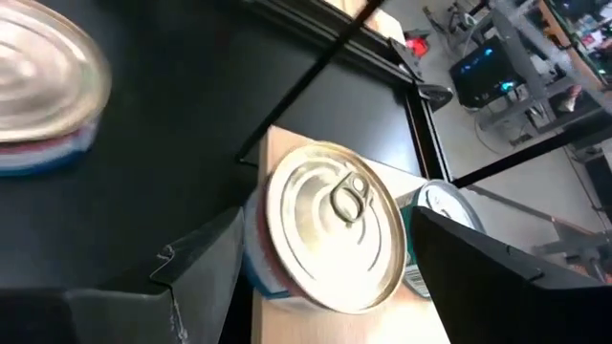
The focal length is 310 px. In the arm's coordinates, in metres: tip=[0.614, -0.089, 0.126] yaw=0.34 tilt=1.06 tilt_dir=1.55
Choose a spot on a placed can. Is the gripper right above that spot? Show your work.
Placed can: pixel (325, 229)
Where the gripper would land: (285, 250)
Error right in the image ≈ 0.021 m
Error up in the image ≈ 0.014 m
Image right, in the arm's axes = (cos(yaw), sin(yaw)) = (cos(0.34), sin(0.34)) = (0.943, 0.333)
Image up, in the arm's axes = (-sin(yaw), cos(yaw)) = (-0.333, 0.943)
Move = error right · image right + error up · image up = 0.021 · (0.943, 0.333) + 0.014 · (-0.333, 0.943) = (0.015, 0.020) m
Goal = tip + move = (0.614, -0.089) + (0.015, 0.020) = (0.629, -0.069) m
Length of the move = √(0.015² + 0.020²) = 0.025 m
Lined up (within 0.02 m)? 0.025 ≥ 0.02, so no
